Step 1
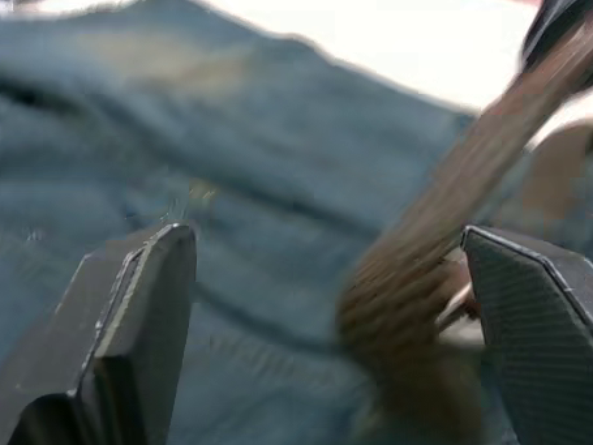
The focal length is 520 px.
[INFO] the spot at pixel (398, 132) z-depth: 37.1 cm
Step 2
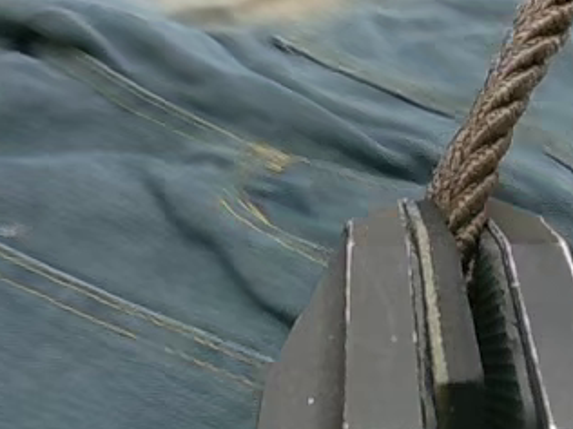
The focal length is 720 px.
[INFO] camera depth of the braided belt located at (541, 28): 8.6 cm
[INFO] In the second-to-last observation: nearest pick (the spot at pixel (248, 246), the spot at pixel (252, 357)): the spot at pixel (252, 357)
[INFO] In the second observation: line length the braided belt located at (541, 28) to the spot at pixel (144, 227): 17.5 cm
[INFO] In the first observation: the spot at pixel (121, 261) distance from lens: 7.1 cm
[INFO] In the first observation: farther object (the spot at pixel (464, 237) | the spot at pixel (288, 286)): the spot at pixel (288, 286)
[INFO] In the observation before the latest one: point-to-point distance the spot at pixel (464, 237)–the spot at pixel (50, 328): 7.4 cm
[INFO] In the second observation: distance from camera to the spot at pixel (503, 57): 9.2 cm
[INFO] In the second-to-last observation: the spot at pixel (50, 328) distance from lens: 6.1 cm
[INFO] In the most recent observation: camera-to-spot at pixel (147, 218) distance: 24.4 cm
